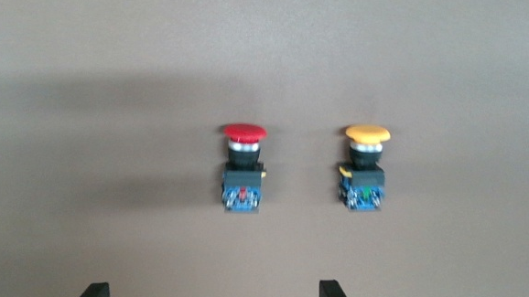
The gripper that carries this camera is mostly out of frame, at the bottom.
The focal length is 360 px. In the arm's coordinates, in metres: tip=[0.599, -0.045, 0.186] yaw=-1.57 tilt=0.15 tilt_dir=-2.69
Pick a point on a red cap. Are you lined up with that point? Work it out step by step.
Red cap: at (242, 133)
Going straight down, the gripper lands at: (212, 173)
Error right in the image ≈ 0.028 m
Error up in the image ≈ 0.043 m
Image right, in the arm's axes = (cos(yaw), sin(yaw)) = (cos(-1.57), sin(-1.57)) = (0.001, -1.000)
Image up, in the arm's axes = (-sin(yaw), cos(yaw)) = (1.000, 0.001)
Move = error right × image right + error up × image up = 0.028 × (0.001, -1.000) + 0.043 × (1.000, 0.001) = (0.043, -0.028) m
Goal = tip + move = (0.599, -0.045) + (0.043, -0.028) = (0.642, -0.073) m
Length of the move = √(0.043² + (-0.028)²) = 0.051 m
Lined up (within 0.02 m)? 0.051 ≥ 0.02, so no
